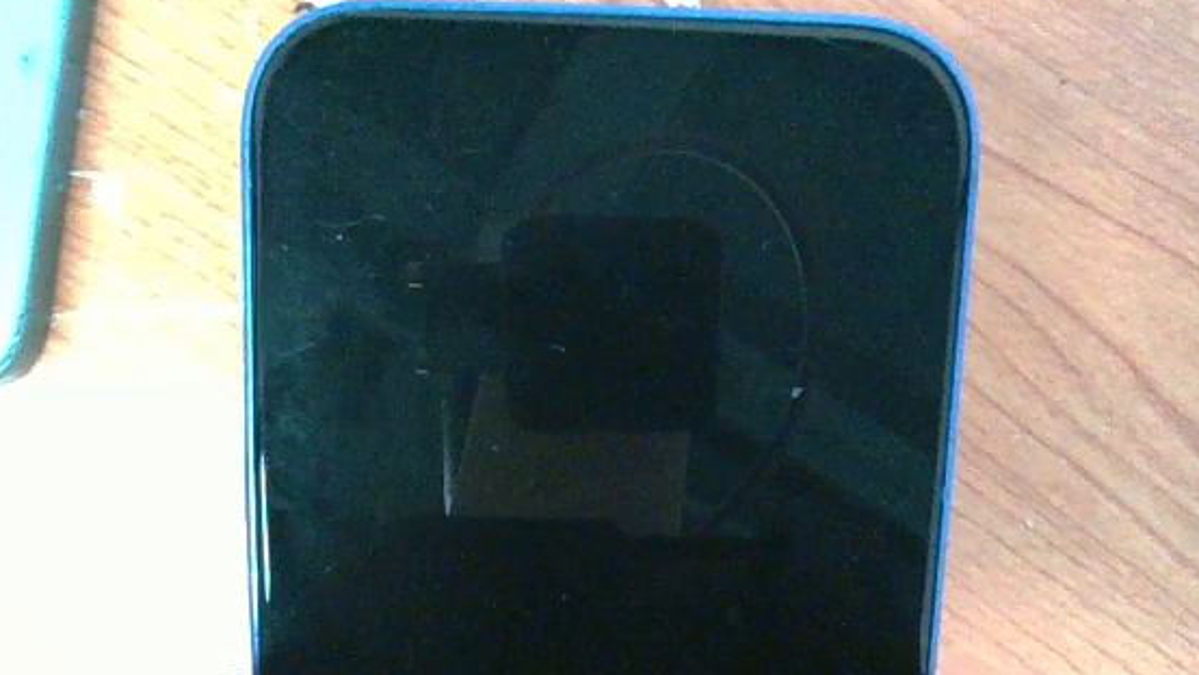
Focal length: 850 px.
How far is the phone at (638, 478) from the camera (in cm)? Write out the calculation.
Real size ~ 7.0 cm
Endpoints: (249, 478), (949, 478)
Apparent size = 949 - 249 = 700 px
Distance from the camera = focal length * real size / apparent size = 850 * 7.0 / 700 = 8.5 cm
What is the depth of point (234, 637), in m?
0.14
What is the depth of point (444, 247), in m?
0.08
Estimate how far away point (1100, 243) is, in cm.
15.0
